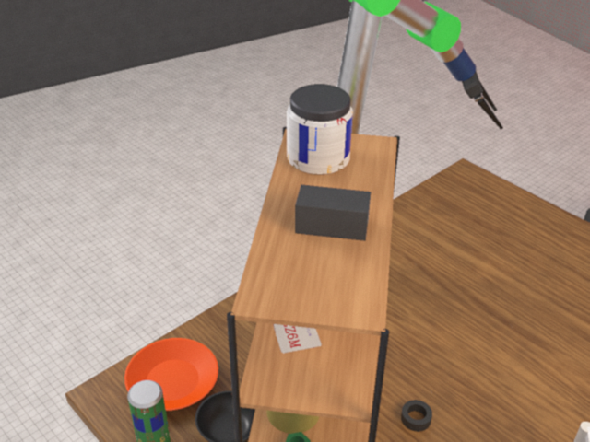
Query: Depth reading at the plate located at (175, 370)?
[A] 1.32 m [B] 0.88 m
Result: A
Query: Tell me the distance from the viewpoint to the box located at (332, 212).
[A] 0.48 m [B] 0.88 m [C] 1.60 m
Result: B
Query: Looking at this photo, is the bowl located at (220, 418) or the spot at (402, 264) farther from where the picture was taken?
[A] the bowl located at (220, 418) [B] the spot at (402, 264)
Result: B
Query: What's the z-distance of the spot at (407, 421) from the camera?
[A] 0.56 m [B] 2.67 m [C] 5.82 m [D] 1.22 m
Result: D
Query: Tell me how far into the scene the spot at (184, 382) sits, measured from the camera.
[A] 1.30 m [B] 11.59 m [C] 2.69 m [D] 5.59 m
Result: A
